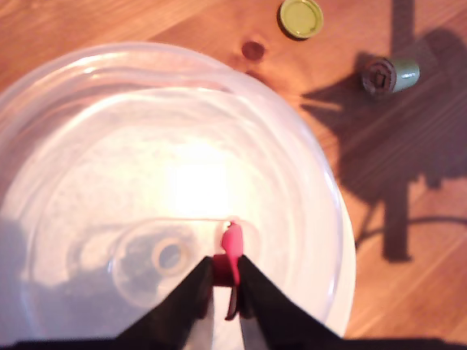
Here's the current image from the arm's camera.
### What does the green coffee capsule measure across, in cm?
Looks like 2.2 cm.

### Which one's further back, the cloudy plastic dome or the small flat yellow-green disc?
That would be the small flat yellow-green disc.

